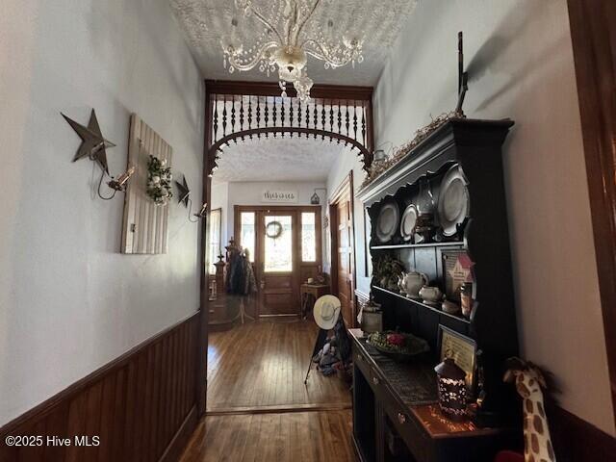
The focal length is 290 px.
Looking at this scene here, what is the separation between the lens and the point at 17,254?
0.78 metres

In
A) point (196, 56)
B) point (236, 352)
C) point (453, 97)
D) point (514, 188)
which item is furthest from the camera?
point (236, 352)

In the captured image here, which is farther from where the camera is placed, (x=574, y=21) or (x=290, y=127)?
(x=290, y=127)

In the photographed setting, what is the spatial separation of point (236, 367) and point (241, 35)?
3332 mm

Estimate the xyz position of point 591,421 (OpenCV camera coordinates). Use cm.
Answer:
(74, 50, 76)

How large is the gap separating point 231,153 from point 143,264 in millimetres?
3268

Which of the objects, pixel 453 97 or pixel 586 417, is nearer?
pixel 586 417

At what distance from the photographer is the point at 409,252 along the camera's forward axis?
186 centimetres

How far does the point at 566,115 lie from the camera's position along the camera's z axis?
0.83 metres

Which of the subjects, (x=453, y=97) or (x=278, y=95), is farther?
(x=278, y=95)

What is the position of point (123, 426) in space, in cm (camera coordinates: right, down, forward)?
(-84, 89, 132)

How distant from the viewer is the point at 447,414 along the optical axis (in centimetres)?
99

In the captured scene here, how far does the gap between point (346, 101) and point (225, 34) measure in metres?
1.21

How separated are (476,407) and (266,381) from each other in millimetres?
2502

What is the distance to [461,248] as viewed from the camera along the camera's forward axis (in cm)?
128

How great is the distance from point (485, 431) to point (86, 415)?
1.39m

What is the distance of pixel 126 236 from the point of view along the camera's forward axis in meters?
1.31

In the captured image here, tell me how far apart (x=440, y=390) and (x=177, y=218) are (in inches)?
71.9

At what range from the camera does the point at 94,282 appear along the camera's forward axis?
3.68 feet

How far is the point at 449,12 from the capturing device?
4.81ft

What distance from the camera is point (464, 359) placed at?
1125 mm

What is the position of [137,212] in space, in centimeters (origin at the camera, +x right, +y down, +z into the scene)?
(-83, -9, 141)

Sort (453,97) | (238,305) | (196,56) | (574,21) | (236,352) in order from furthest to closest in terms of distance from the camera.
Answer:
1. (238,305)
2. (236,352)
3. (196,56)
4. (453,97)
5. (574,21)
